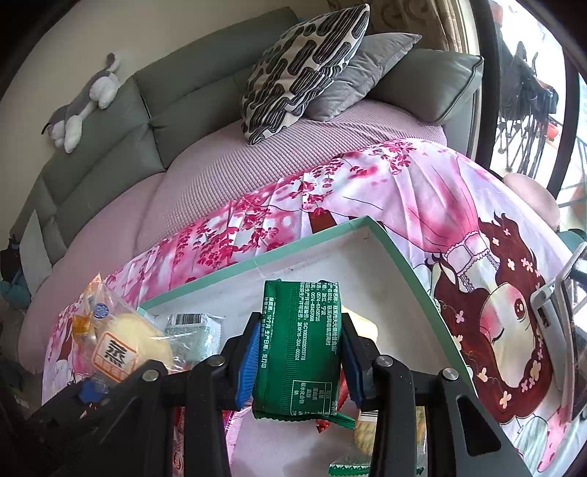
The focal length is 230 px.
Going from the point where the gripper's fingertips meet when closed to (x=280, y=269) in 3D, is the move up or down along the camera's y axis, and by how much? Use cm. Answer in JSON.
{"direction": "up", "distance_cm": 2.6}

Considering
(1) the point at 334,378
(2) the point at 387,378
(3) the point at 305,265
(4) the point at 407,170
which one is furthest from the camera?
(4) the point at 407,170

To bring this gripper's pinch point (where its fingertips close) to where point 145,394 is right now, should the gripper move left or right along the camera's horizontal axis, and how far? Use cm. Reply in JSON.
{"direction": "left", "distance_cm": 5.4}

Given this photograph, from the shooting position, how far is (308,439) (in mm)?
130

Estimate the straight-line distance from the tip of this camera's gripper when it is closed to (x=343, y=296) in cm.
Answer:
7.9

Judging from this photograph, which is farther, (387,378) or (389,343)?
(389,343)

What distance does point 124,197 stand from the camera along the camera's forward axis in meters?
0.664

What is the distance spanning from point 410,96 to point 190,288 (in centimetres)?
59.5

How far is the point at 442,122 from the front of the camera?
38.3 centimetres

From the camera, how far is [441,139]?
398mm

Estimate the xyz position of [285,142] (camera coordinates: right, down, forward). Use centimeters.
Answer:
(-2.4, -23.5, 41.2)

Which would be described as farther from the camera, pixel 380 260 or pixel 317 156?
pixel 317 156

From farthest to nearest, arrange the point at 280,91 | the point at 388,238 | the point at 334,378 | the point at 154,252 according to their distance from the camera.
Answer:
the point at 280,91 > the point at 154,252 > the point at 388,238 > the point at 334,378

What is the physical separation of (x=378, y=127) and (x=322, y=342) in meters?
0.461

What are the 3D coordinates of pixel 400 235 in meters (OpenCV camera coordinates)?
(0.109, -0.025, 0.220)

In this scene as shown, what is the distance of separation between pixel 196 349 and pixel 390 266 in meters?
0.188

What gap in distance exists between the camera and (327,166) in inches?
13.16

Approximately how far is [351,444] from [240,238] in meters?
0.257

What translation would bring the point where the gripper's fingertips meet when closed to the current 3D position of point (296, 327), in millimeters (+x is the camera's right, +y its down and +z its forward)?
(-1, -4, -23)

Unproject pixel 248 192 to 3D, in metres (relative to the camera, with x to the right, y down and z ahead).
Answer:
(-0.081, -0.112, 0.361)

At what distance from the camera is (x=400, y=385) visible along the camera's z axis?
0.200 feet

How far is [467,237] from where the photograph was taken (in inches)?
7.37

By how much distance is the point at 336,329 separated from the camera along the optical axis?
10.4 centimetres

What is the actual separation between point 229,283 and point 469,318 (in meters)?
0.234

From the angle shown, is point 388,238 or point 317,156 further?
point 317,156

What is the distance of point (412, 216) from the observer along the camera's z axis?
22.9cm

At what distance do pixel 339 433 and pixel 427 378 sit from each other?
0.102 meters
